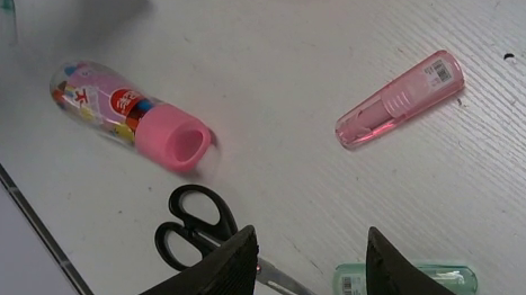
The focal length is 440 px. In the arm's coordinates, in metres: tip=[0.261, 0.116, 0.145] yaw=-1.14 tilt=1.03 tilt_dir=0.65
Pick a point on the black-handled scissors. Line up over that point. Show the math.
Black-handled scissors: at (205, 237)
Spot straight below the gripper: (394, 236)
Offset right in the picture: about -0.139 m
Offset up in the picture: about -0.002 m
Picture right, in the arm's axes = (cos(yaw), sin(yaw)) = (cos(-1.14), sin(-1.14)) = (0.418, -0.909)
Picture up, in the arm's axes = (-sin(yaw), cos(yaw)) = (0.909, 0.418)
Move = offset right * picture right + offset up * picture up = -0.139 * (0.418, -0.909) + (-0.002) * (0.909, 0.418) = (-0.060, 0.126) m
Goal = tip + move = (0.261, 0.116) + (-0.060, 0.126) = (0.201, 0.242) m
Distance to move = sqrt((-0.060)^2 + 0.126^2) = 0.140 m
Already lined up (within 0.02 m)? 0.140 >= 0.02, so no
